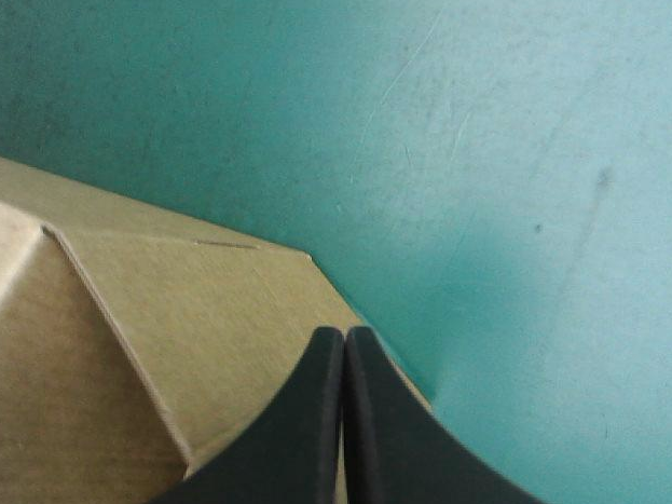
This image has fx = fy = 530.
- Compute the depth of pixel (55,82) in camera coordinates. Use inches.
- 12.9 inches.
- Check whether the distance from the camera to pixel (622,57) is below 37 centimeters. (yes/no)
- Yes.
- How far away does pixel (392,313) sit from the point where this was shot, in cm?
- 28.5 centimeters.
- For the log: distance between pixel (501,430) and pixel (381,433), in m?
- 0.218 meters.
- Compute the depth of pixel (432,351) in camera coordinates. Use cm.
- 28.0 centimeters.
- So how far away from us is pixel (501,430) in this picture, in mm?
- 273 millimeters.
